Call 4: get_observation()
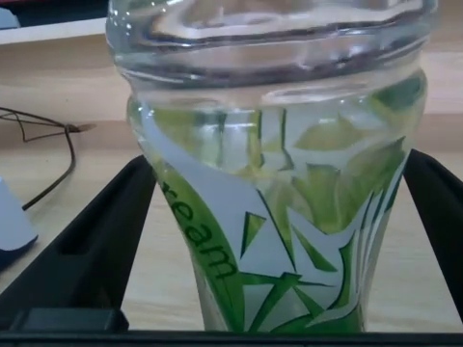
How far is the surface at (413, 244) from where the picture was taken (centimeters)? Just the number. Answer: 22.5
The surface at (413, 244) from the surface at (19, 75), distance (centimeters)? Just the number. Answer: 72.3
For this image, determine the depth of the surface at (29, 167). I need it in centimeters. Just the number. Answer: 47.3
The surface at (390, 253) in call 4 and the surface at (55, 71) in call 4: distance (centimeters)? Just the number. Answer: 63.8
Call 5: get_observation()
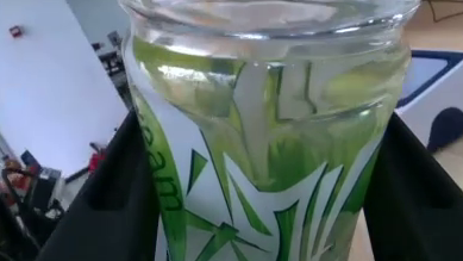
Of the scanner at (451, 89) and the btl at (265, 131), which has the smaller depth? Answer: btl
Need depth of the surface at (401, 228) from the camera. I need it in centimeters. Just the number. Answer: 8.3
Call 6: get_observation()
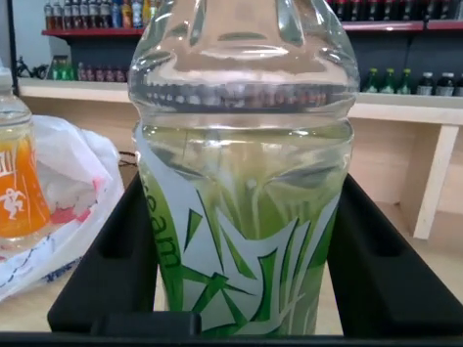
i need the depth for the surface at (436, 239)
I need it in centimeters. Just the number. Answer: 44.0
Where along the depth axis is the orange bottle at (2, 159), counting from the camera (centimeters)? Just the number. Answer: 35.4
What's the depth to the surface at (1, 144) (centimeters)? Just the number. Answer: 35.0
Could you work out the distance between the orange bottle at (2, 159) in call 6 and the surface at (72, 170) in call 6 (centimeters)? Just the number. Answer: 10.9
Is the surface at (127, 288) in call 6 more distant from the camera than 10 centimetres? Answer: no
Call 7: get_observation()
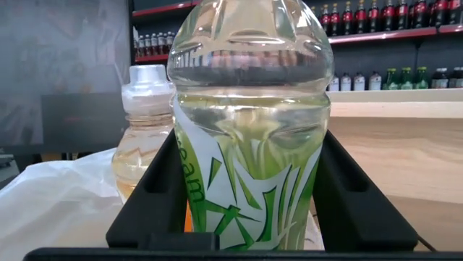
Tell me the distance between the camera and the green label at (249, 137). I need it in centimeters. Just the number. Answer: 7.1
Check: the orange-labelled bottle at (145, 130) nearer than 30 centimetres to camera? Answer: yes
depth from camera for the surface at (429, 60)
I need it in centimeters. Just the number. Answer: 148.9
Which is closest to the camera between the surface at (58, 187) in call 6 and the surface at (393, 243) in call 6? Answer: surface at (393, 243) in call 6
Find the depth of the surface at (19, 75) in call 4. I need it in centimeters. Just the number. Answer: 63.8
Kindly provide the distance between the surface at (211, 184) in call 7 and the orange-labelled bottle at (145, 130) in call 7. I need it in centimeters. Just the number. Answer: 10.4
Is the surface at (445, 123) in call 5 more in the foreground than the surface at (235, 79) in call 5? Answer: no
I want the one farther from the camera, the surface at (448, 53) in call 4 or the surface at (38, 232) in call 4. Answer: surface at (448, 53) in call 4
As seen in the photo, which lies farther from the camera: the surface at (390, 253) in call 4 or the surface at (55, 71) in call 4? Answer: surface at (55, 71) in call 4
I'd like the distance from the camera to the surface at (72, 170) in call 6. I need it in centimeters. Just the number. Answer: 45.8
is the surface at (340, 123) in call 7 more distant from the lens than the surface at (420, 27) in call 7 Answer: no
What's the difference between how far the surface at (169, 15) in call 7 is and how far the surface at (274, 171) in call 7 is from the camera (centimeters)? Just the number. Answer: 165.5
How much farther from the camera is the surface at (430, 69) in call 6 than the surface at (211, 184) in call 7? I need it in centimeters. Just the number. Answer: 159.5
